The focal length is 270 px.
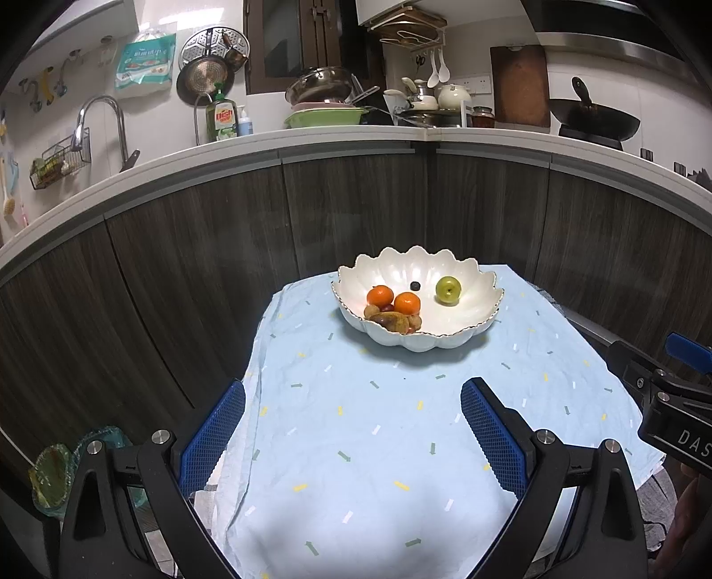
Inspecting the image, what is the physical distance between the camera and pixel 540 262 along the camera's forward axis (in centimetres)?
53.8

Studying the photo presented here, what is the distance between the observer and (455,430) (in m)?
0.27

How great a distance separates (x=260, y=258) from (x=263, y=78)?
34.74 inches

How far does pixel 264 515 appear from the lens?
195 millimetres

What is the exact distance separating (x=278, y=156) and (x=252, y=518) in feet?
2.01

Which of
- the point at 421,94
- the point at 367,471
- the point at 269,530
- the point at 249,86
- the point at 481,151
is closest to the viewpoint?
the point at 269,530

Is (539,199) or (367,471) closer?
(367,471)

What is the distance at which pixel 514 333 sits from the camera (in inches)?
15.66

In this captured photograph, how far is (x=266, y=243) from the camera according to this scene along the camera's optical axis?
0.58 meters

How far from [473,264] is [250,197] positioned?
0.47 meters

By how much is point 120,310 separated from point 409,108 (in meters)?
1.36

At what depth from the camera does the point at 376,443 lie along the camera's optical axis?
0.27 m

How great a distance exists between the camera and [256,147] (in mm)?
457

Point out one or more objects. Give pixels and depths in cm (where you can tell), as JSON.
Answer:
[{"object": "light blue cloth", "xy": [378, 446], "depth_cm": 26.6}, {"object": "green apple", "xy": [448, 290], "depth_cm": 45.9}, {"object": "sink tap", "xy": [122, 131]}, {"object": "small dark berry", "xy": [415, 286]}, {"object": "white scalloped bowl", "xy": [472, 285], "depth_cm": 47.9}, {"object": "brownish pear-like fruit", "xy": [392, 321], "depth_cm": 35.8}]

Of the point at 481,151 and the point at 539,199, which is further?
the point at 481,151

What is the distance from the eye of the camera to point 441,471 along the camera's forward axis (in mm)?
229

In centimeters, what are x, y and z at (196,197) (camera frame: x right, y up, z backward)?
(-30.8, 21.0, -45.2)

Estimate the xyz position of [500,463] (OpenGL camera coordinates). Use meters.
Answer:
(0.049, -0.053, -0.069)
